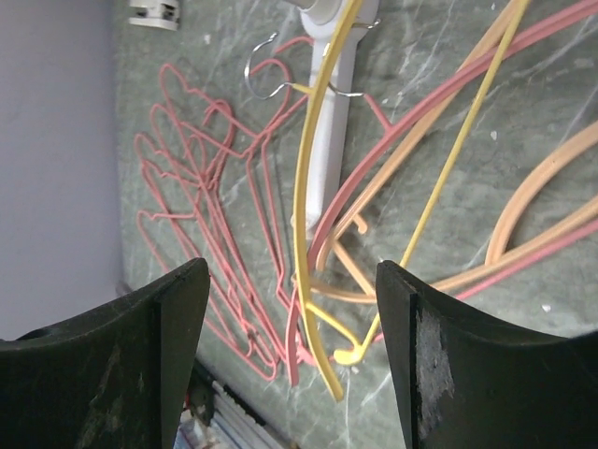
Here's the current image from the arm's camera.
farther item, pixel <341, 131> vs pixel <234, 435>: Pixel <234, 435>.
camera-to-pixel <111, 346> distance: 76 millimetres.
true distance pixel <341, 131> to pixel <111, 346>: 256 millimetres.
depth separation pixel <407, 171> to pixel <291, 369>: 109 millimetres.
pixel <569, 80> range from camera: 195 millimetres.
pixel <65, 21> distance from viewpoint: 616 millimetres.
